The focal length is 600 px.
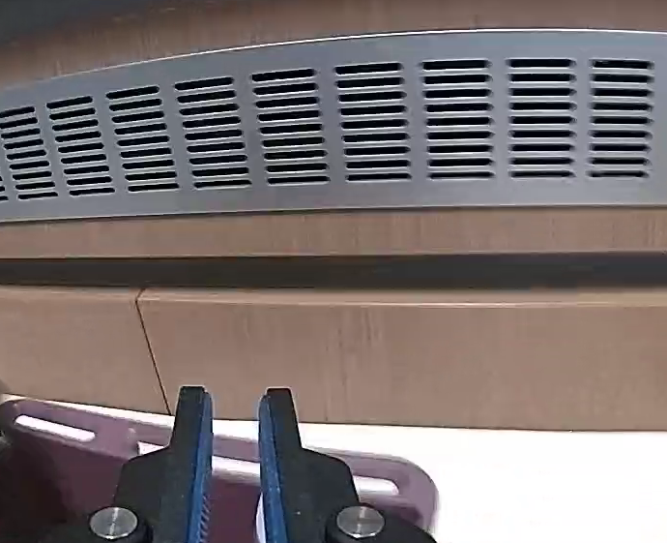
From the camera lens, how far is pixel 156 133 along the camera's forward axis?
0.904 ft

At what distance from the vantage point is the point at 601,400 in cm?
31.0

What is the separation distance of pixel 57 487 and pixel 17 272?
183mm

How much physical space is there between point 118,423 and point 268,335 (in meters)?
0.120

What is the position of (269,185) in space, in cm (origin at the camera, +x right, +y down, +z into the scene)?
(-3.0, -4.1, 28.1)

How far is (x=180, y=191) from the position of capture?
29.0 cm

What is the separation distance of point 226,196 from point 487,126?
0.423 ft

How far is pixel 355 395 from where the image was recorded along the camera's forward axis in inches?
13.30

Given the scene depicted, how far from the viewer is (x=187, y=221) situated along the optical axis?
298mm

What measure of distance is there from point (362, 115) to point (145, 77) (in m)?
0.104

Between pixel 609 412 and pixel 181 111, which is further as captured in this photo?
pixel 609 412

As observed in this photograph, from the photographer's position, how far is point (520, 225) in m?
0.270

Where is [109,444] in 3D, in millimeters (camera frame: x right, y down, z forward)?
(-83, 67, 209)

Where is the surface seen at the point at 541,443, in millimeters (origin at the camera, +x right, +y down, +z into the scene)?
(122, 98, 319)

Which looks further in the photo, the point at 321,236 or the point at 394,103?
the point at 321,236

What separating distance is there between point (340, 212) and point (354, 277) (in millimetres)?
42

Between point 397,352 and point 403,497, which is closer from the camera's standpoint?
point 403,497

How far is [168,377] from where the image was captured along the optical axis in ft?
1.173

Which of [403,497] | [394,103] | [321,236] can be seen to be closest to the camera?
[403,497]

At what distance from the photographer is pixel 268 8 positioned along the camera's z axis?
9.43 inches

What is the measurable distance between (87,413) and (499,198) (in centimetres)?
20.3

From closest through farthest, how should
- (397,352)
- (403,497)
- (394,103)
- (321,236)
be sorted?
(403,497) < (394,103) < (321,236) < (397,352)

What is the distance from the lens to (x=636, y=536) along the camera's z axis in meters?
0.256
